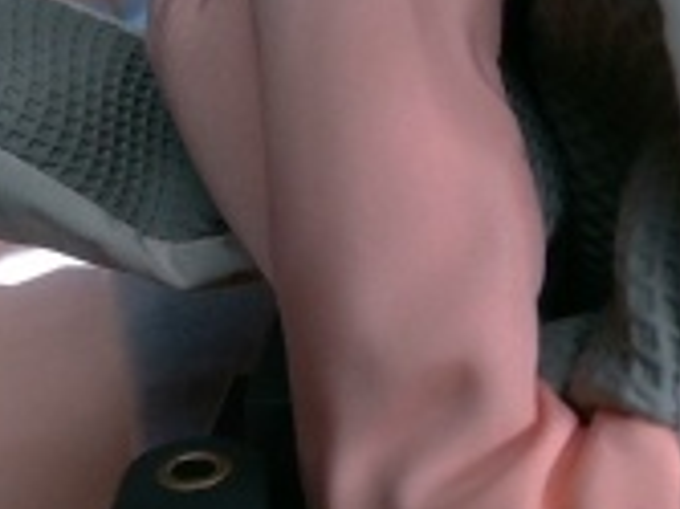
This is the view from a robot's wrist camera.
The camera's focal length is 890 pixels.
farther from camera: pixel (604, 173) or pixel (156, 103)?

Pixel (156, 103).

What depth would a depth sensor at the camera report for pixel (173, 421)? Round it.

Around 0.19m.

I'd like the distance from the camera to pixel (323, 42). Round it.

Around 0.06m.

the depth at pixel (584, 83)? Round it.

Around 0.07m.

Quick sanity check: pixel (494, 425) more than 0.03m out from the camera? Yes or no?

Yes.

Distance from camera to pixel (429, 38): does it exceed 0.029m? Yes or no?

Yes.

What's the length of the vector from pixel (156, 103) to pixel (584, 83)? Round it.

Around 0.04m.

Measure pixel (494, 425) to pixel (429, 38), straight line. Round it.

Around 0.03m.

